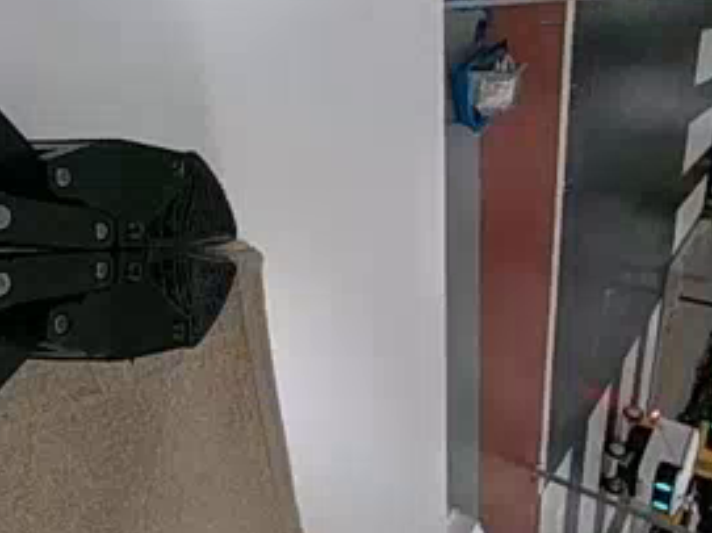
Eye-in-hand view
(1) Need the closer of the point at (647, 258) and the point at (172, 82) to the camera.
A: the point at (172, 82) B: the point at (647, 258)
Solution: A
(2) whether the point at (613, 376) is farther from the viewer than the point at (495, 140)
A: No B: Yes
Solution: B
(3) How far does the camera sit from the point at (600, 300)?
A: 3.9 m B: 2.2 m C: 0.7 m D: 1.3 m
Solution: A
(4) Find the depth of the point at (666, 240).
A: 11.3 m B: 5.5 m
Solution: B
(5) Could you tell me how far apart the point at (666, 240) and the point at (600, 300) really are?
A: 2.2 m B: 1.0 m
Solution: A
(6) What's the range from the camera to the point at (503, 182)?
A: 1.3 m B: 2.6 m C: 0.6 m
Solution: B
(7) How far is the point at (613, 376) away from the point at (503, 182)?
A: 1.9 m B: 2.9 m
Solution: B
